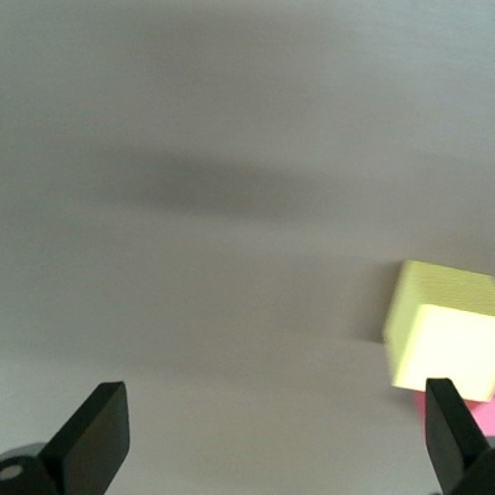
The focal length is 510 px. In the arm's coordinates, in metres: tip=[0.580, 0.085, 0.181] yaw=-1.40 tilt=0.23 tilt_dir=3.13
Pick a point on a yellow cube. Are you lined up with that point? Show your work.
Yellow cube: at (451, 344)
Spot straight below the gripper: (302, 201)
Error right in the picture ≈ 0.092 m
Error up in the picture ≈ -0.073 m
Picture right, in the arm's axes = (cos(yaw), sin(yaw)) = (cos(-1.40), sin(-1.40)) = (0.170, -0.985)
Picture up, in the arm's axes = (-sin(yaw), cos(yaw)) = (0.985, 0.170)
Move = error right · picture right + error up · picture up = 0.092 · (0.170, -0.985) + (-0.073) · (0.985, 0.170) = (-0.056, -0.103) m
Goal = tip + move = (0.580, 0.085) + (-0.056, -0.103) = (0.524, -0.018) m
Distance to move = √((-0.056)² + (-0.103)²) = 0.117 m
Lined up (within 0.02 m)? 0.117 ≥ 0.02, so no
